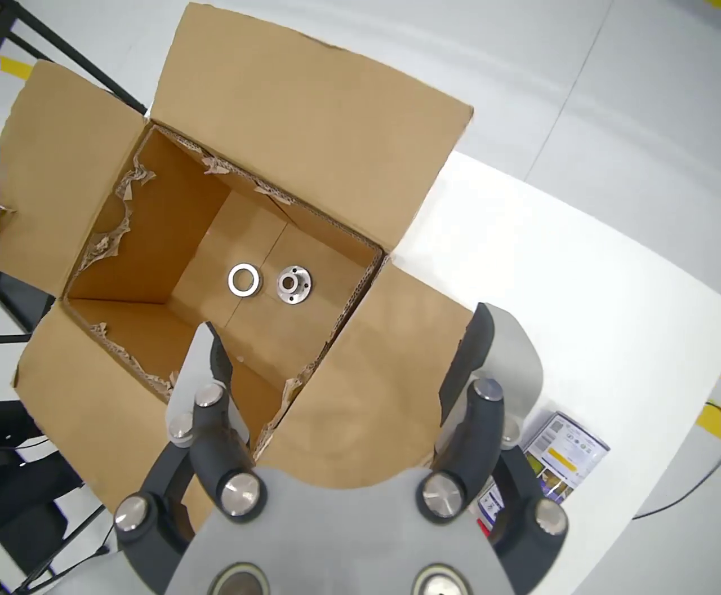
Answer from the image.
- teleop here, will the hub at column 293, row 285 fit between the pads at 2 cm open? Yes or no?
- no
- How far off is the can at column 553, row 457 from the hub at column 293, row 285?
- Straight line: 38 cm.
- Is the hub at column 293, row 285 nearer the camera than the can at column 553, row 457, or is it the reverse?
- Should be the can.
